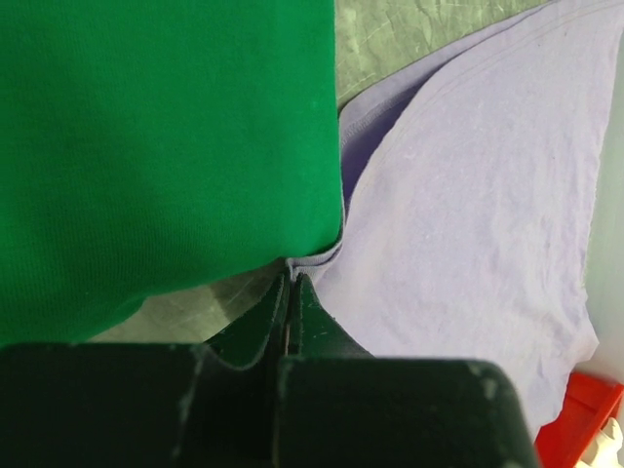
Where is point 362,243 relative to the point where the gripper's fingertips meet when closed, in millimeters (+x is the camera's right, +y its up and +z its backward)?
(40, 13, -104)

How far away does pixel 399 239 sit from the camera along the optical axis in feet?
0.92

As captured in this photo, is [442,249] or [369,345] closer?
[369,345]

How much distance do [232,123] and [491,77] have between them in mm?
231

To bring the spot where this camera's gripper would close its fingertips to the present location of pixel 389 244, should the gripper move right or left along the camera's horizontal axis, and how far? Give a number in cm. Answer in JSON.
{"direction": "right", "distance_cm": 6.3}

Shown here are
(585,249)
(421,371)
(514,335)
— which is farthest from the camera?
(585,249)

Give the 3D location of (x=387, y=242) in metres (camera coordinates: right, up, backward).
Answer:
(0.055, -0.004, -0.272)

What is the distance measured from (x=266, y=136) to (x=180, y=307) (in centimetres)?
9.6

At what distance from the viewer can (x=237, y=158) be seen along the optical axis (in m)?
0.16

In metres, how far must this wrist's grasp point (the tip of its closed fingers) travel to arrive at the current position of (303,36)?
0.11

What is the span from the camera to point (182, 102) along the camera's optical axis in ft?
0.47

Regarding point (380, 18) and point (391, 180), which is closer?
point (380, 18)

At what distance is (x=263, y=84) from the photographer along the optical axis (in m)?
0.16

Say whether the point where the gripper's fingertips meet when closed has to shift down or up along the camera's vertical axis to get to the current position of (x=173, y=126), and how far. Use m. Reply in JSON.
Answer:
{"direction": "up", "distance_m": 0.059}

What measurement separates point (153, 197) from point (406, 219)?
0.19m

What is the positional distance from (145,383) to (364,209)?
0.22m

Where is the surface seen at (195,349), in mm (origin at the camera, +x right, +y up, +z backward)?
(-11, -10, -35)

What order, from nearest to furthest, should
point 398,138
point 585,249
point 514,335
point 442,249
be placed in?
point 398,138 < point 442,249 < point 514,335 < point 585,249

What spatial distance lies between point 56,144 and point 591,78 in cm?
47.1

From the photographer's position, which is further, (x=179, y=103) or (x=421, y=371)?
(x=179, y=103)

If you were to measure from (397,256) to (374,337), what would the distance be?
0.07 meters

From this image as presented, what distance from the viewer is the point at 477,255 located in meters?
0.35

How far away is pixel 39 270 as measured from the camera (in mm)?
127

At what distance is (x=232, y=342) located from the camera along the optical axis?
80mm

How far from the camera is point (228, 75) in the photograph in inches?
5.97

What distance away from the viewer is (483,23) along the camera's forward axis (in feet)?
0.87

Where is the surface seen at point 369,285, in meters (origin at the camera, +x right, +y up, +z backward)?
(0.042, -0.035, -0.273)
